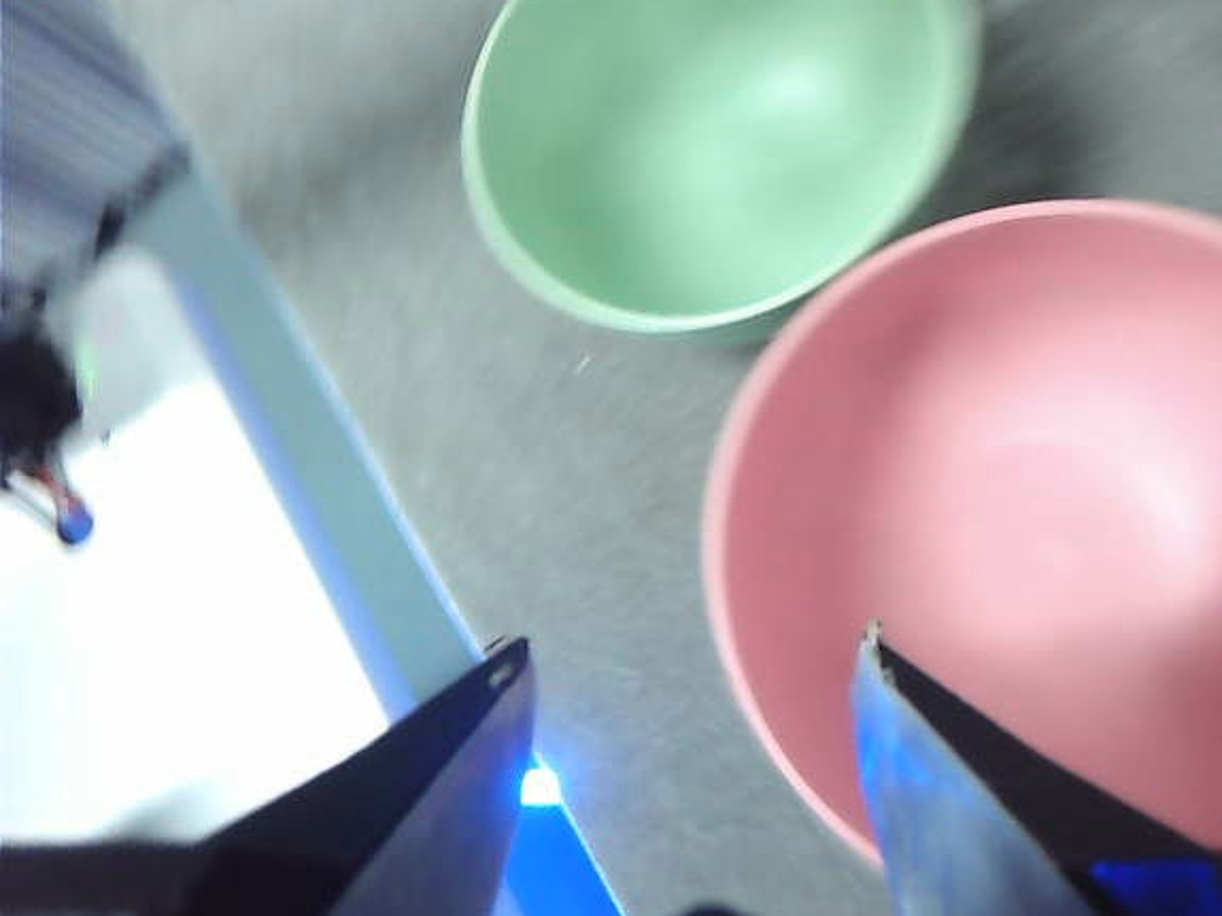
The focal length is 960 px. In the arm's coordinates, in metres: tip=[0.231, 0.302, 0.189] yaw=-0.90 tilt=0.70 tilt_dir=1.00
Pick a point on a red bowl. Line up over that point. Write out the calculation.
Red bowl: pixel (1050, 443)
Spot straight below the gripper: (841, 718)
Gap right in the picture ≈ 0.066 m
Gap up in the picture ≈ 0.079 m
Picture right, in the arm's axes = (cos(yaw), sin(yaw)) = (cos(-0.90), sin(-0.90)) = (0.622, -0.783)
Picture up, in the arm's axes = (-sin(yaw), cos(yaw)) = (0.783, 0.622)
Move = gap right × picture right + gap up × picture up = 0.066 × (0.622, -0.783) + 0.079 × (0.783, 0.622) = (0.103, -0.003) m
Goal = tip + move = (0.231, 0.302) + (0.103, -0.003) = (0.334, 0.299) m
Distance to move = √(0.103² + (-0.003)²) = 0.103 m
Lined up to begin with (within 0.02 m)? 0.103 ≥ 0.02, so no
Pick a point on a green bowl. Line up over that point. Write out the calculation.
Green bowl: pixel (691, 141)
Spot straight below the gripper: (841, 718)
Gap right in the picture ≈ -0.045 m
Gap up in the picture ≈ 0.201 m
Picture right, in the arm's axes = (cos(yaw), sin(yaw)) = (cos(-0.90), sin(-0.90)) = (0.622, -0.783)
Picture up, in the arm's axes = (-sin(yaw), cos(yaw)) = (0.783, 0.622)
Move = gap right × picture right + gap up × picture up = -0.045 × (0.622, -0.783) + 0.201 × (0.783, 0.622) = (0.129, 0.160) m
Goal = tip + move = (0.231, 0.302) + (0.129, 0.160) = (0.360, 0.462) m
Distance to move = √(0.129² + 0.160²) = 0.206 m
Lined up to begin with (within 0.02 m)? 0.206 ≥ 0.02, so no
